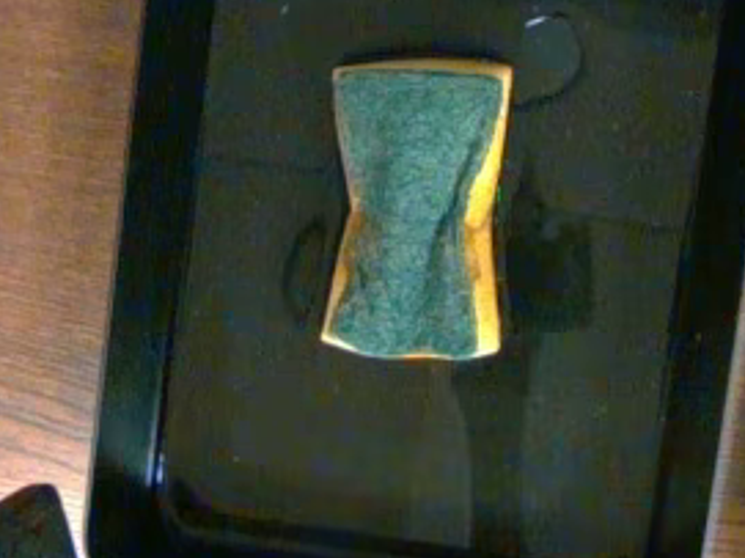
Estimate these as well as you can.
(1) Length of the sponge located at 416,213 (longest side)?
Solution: 0.092 meters
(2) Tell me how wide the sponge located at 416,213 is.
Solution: 0.045 meters
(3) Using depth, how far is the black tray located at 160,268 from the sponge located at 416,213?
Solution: 0.090 meters
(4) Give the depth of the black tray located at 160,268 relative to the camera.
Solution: 0.294 meters
